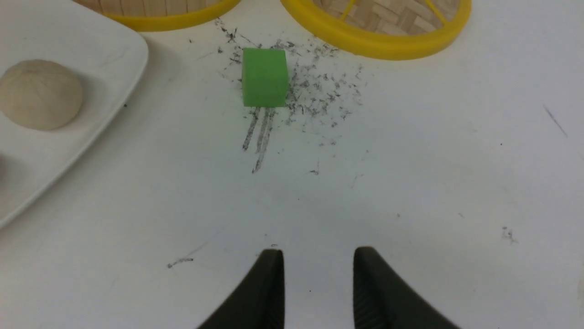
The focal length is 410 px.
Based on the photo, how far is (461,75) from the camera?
41.6cm

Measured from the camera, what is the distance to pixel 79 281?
0.26m

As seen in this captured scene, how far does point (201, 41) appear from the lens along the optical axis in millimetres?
380

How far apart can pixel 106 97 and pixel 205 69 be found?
0.09 m

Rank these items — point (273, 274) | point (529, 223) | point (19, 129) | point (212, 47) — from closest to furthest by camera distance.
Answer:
1. point (273, 274)
2. point (19, 129)
3. point (529, 223)
4. point (212, 47)

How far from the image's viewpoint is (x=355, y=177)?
33.1 cm

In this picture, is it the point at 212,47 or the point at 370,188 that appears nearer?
the point at 370,188

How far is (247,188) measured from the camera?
1.016 ft

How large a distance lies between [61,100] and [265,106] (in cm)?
15.0

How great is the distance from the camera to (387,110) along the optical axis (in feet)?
1.23

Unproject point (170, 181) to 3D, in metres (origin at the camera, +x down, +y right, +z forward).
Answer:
(0.007, -0.095, 0.302)

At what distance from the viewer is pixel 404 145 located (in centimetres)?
35.8

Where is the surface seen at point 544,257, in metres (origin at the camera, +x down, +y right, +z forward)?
(0.066, 0.189, 0.323)

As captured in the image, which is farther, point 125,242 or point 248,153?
point 248,153

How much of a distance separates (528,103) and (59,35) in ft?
1.43

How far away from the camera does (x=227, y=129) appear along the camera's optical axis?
1.099 ft

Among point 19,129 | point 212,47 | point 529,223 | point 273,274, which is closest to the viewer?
point 273,274

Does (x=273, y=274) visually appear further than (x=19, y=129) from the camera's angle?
No

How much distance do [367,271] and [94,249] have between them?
227 millimetres

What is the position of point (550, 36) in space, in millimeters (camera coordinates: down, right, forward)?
(-156, 287, 477)

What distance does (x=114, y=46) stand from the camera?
1.118 feet

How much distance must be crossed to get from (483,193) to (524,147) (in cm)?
7.4

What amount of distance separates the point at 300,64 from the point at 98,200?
209 mm
